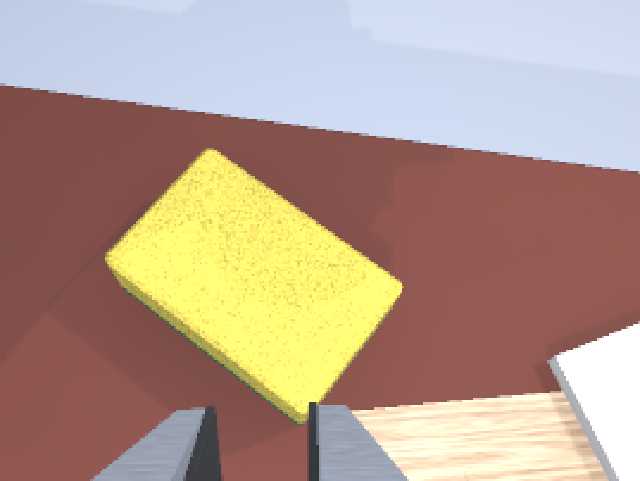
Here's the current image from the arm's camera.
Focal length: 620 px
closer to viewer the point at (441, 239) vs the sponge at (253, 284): the sponge at (253, 284)
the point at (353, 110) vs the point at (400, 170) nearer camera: the point at (400, 170)
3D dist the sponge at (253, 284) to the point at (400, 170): 10.5 cm
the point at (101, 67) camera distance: 125.2 cm
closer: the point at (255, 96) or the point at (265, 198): the point at (265, 198)
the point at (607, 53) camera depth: 135.9 cm
